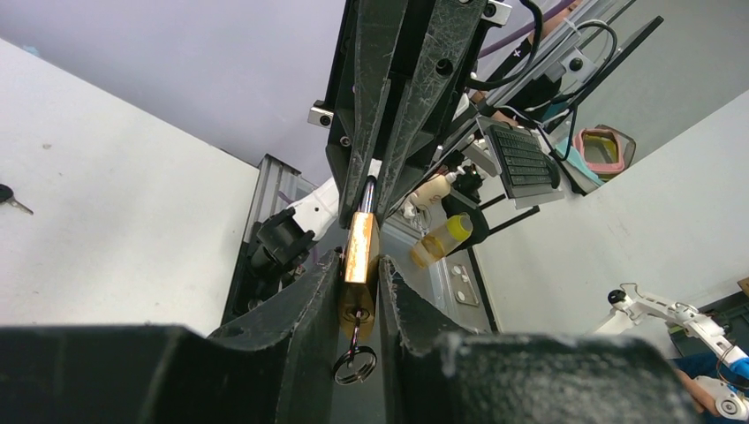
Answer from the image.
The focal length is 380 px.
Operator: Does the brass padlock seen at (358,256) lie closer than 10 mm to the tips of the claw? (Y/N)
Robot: N
